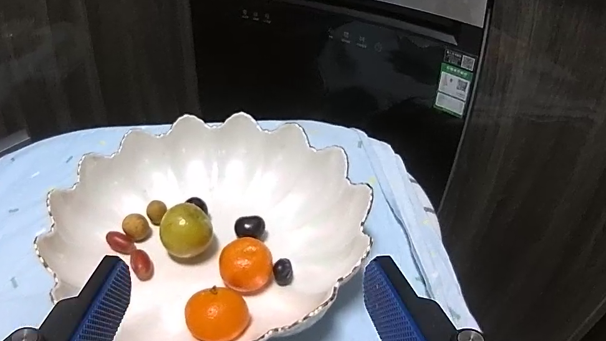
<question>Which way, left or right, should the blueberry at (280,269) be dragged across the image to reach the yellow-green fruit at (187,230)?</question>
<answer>left</answer>
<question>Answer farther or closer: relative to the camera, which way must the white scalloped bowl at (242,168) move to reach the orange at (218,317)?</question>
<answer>closer</answer>
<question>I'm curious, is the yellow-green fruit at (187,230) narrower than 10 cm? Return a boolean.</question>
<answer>true</answer>
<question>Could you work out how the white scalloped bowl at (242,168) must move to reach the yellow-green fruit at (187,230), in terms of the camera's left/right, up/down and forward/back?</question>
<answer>left 4.6 cm / down 5.0 cm / back 9.7 cm</answer>
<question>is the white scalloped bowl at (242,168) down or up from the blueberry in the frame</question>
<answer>up</answer>
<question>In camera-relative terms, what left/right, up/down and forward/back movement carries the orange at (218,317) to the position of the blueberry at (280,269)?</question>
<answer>right 4.7 cm / up 2.1 cm / forward 5.0 cm</answer>
